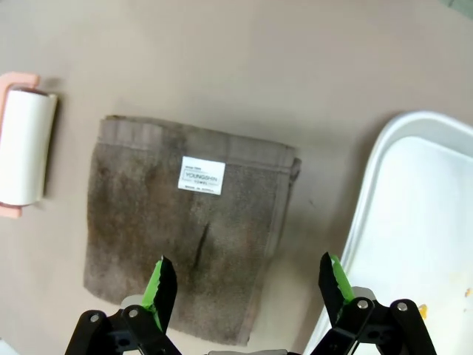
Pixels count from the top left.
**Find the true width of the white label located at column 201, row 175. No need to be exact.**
I'd say 0.03 m.

